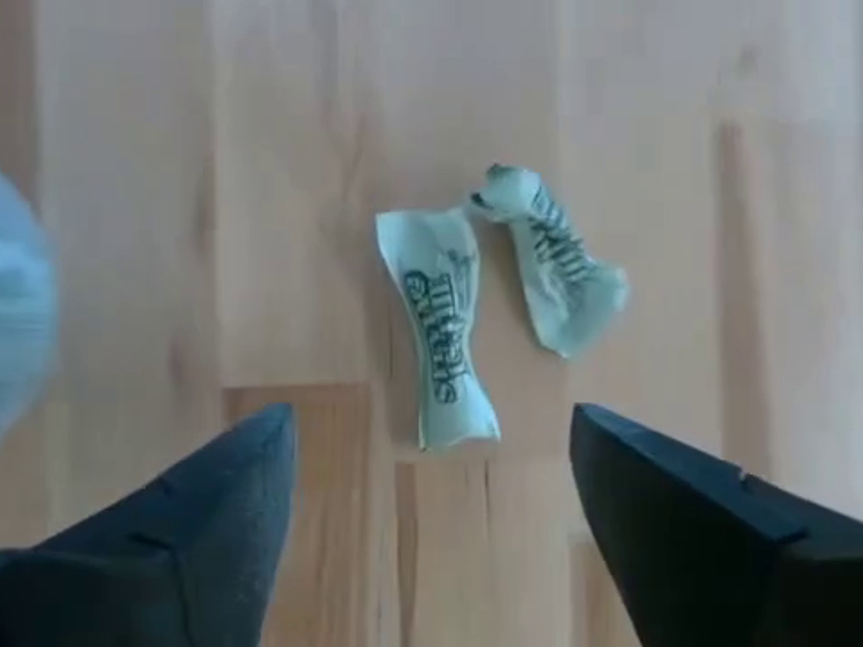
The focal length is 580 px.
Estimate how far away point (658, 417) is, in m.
0.159
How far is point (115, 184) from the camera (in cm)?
14.8
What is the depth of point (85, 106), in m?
0.147
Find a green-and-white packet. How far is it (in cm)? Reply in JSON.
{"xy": [430, 250], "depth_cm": 14.8}
